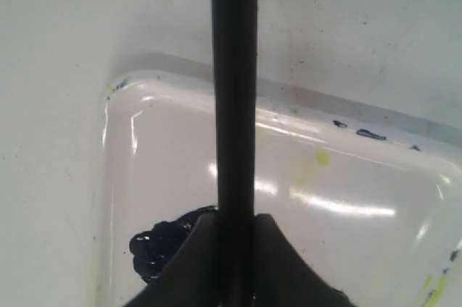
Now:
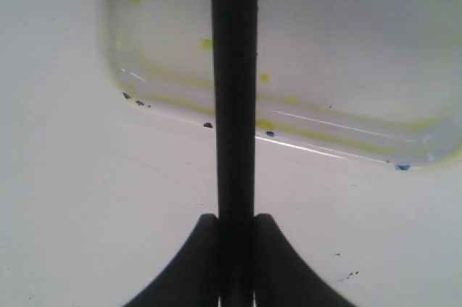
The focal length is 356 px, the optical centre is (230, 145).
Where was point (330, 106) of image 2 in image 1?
out of view
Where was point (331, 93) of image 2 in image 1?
out of view
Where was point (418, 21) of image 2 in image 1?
out of view
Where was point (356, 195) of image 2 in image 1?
out of view
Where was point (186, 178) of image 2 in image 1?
out of view
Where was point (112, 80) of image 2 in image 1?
out of view
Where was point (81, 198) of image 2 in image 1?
out of view
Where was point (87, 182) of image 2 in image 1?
out of view
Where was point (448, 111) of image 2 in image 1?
out of view
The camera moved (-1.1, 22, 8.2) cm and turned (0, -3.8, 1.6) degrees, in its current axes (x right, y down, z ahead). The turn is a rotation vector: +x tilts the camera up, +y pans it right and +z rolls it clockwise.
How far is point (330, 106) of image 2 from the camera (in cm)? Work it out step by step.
In image 1: out of view, so can't triangulate
Depth ≈ 18.9 cm
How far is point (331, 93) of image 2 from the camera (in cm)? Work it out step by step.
In image 1: out of view, so can't triangulate
Depth ≈ 18.6 cm
